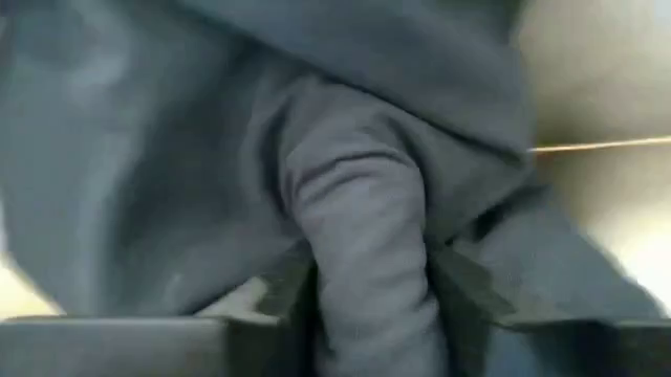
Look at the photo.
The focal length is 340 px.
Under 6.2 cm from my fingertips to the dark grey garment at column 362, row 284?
yes
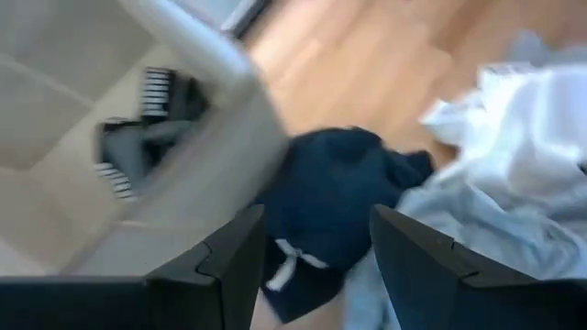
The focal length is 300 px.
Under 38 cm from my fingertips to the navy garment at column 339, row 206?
yes
